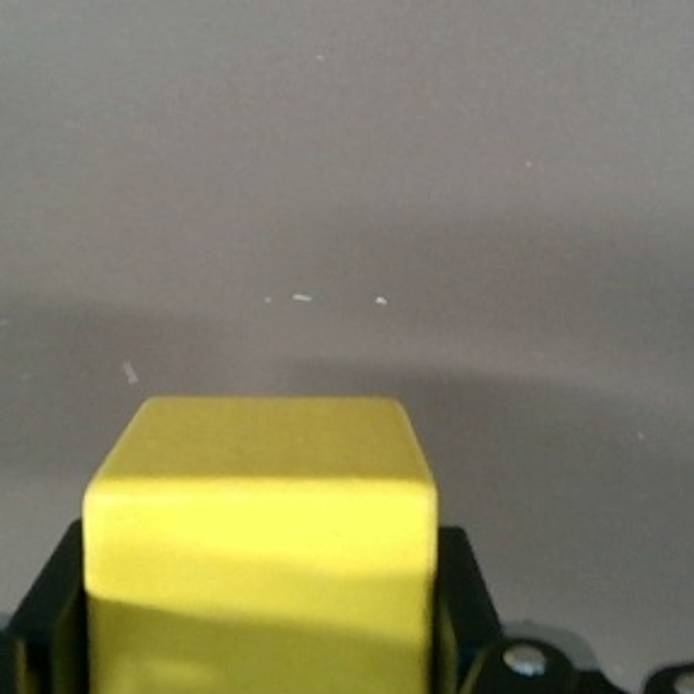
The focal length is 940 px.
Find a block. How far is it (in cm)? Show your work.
Pixel: (259, 528)
Edge pixels: (90, 605), (431, 605)
Size in the image = 431 - 90 = 341 px
Actual size ~ 4.9 cm
Distance from the camera = focal length * actual size / size in the image = 940 * 4.9 / 341 = 13.5 cm
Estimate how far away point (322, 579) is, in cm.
13.3
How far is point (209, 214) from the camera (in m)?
0.252
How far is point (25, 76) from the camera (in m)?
0.246
